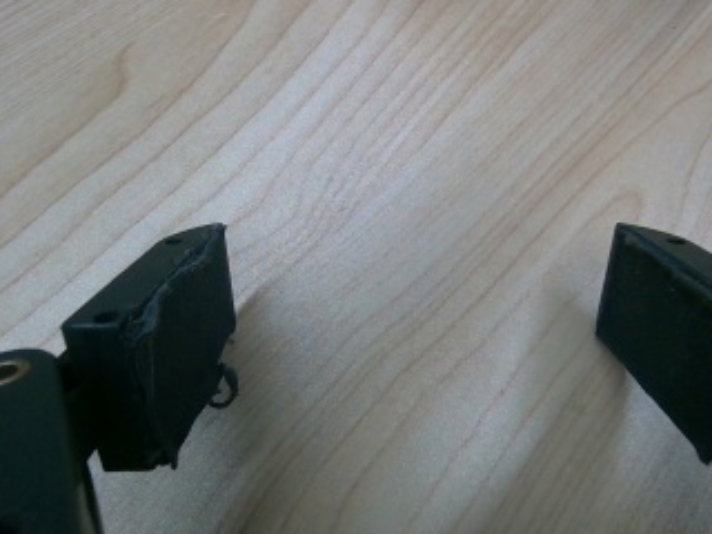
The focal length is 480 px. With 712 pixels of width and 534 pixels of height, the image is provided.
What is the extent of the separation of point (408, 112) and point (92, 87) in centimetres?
8.5

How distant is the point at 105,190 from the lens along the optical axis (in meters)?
0.12

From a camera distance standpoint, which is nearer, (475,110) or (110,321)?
(110,321)

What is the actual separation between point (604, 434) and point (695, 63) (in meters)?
0.11

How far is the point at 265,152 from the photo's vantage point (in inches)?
4.77

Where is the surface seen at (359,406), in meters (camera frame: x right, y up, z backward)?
(0.001, -0.027, -0.094)

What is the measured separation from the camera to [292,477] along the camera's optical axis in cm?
9.0

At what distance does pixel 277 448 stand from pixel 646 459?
70mm

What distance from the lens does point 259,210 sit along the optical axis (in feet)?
0.37

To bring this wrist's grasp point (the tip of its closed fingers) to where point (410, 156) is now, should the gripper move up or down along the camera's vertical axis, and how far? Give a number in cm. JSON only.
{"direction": "up", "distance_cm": 2.9}

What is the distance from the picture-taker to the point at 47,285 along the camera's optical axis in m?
0.11

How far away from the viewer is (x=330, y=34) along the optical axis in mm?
138

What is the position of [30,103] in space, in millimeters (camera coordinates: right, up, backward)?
(-85, 43, -131)

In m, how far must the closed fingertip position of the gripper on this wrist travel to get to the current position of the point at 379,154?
0.03

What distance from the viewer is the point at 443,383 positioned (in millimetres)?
95

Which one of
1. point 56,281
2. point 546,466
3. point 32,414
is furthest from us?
point 56,281

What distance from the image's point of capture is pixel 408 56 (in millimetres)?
133

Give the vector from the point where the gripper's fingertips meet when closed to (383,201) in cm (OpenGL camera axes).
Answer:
(-0.9, 1.7, -0.3)

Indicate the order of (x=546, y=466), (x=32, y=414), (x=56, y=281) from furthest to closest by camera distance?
(x=56, y=281), (x=546, y=466), (x=32, y=414)

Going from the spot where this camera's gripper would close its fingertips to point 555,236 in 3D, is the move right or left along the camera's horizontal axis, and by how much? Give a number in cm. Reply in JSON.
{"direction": "right", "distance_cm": 2.9}

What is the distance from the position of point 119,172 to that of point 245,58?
46mm

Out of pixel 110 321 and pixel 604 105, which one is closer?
pixel 110 321

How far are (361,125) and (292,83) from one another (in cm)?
2.4

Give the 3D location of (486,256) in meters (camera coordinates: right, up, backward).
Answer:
(0.029, 0.002, -0.106)

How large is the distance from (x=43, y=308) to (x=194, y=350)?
0.05 meters

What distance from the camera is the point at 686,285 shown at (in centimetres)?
6.1
